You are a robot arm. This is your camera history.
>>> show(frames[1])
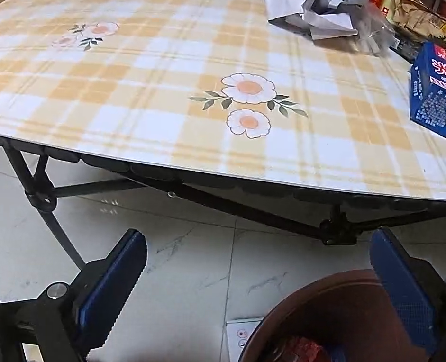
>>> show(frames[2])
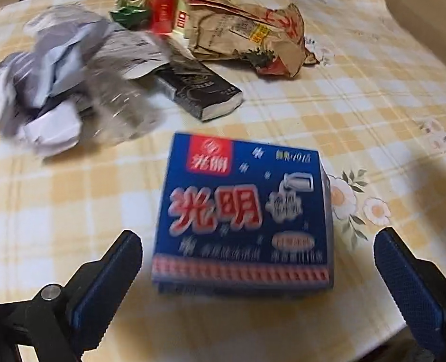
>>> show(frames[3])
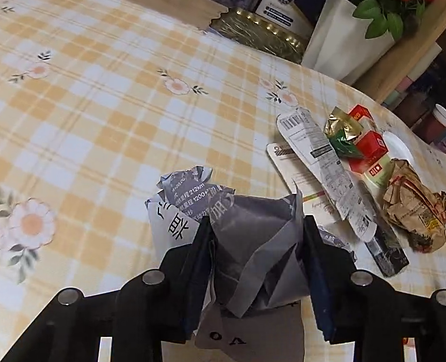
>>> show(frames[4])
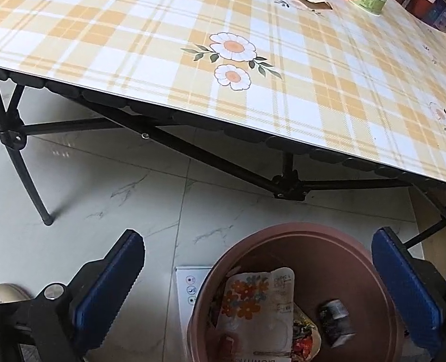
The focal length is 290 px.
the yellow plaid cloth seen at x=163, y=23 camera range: 205 millimetres
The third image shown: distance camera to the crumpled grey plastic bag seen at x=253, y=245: 105 millimetres
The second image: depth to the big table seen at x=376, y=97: 300 millimetres
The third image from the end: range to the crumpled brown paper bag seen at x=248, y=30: 240 millimetres
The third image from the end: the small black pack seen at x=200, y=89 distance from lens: 229 millimetres
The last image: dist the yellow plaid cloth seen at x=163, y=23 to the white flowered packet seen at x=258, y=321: 353 millimetres
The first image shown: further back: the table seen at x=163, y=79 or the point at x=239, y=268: the point at x=239, y=268
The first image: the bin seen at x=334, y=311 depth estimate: 333 millimetres
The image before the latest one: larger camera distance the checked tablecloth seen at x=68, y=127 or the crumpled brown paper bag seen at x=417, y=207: the crumpled brown paper bag
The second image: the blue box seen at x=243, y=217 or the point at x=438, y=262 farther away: the point at x=438, y=262
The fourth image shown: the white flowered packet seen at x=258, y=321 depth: 349 millimetres
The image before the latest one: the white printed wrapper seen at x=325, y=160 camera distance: 309 millimetres
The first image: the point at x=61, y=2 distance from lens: 312 millimetres
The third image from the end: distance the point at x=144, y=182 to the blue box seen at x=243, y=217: 85 millimetres
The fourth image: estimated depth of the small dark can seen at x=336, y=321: 382 millimetres
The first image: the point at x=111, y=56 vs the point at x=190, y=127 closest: the point at x=190, y=127
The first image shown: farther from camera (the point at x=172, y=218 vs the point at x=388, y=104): the point at x=172, y=218
